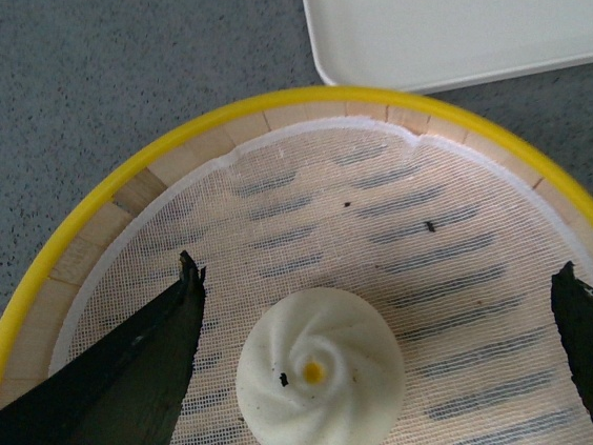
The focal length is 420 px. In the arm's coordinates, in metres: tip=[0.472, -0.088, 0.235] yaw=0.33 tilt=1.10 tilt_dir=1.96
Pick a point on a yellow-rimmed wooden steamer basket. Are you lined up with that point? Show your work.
Yellow-rimmed wooden steamer basket: at (393, 198)
Going straight down, the gripper lands at: (375, 335)
Error right in the picture ≈ 0.010 m
Error up in the picture ≈ 0.064 m
Picture right, in the arm's axes = (cos(yaw), sin(yaw)) = (cos(0.33), sin(0.33)) = (0.946, 0.324)
Picture up, in the arm's axes = (-sin(yaw), cos(yaw)) = (-0.324, 0.946)
Move = error right * picture right + error up * picture up = 0.010 * (0.946, 0.324) + 0.064 * (-0.324, 0.946) = (-0.011, 0.064) m
Goal = tip + move = (0.472, -0.088) + (-0.011, 0.064) = (0.461, -0.024) m
Distance to move = sqrt((-0.011)^2 + 0.064^2) = 0.065 m
Lined up (within 0.02 m)? 0.065 >= 0.02, so no
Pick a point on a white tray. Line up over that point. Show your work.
White tray: at (426, 16)
Going straight down, the gripper lands at: (375, 335)
Error right in the picture ≈ 0.039 m
Error up in the picture ≈ 0.199 m
Picture right, in the arm's axes = (cos(yaw), sin(yaw)) = (cos(0.33), sin(0.33)) = (0.946, 0.324)
Picture up, in the arm's axes = (-sin(yaw), cos(yaw)) = (-0.324, 0.946)
Move = error right * picture right + error up * picture up = 0.039 * (0.946, 0.324) + 0.199 * (-0.324, 0.946) = (-0.028, 0.201) m
Goal = tip + move = (0.472, -0.088) + (-0.028, 0.201) = (0.444, 0.113) m
Distance to move = sqrt((-0.028)^2 + 0.201^2) = 0.203 m
Lined up already (within 0.02 m)? 0.203 >= 0.02, so no
